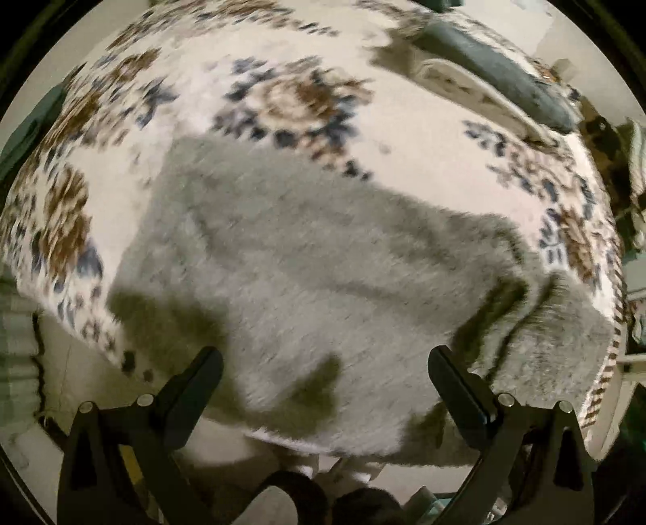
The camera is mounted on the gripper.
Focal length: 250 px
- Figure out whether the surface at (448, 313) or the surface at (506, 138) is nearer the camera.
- the surface at (448, 313)
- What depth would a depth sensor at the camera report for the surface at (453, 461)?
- 149 millimeters
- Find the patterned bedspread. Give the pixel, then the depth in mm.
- (250, 81), 223 millimeters
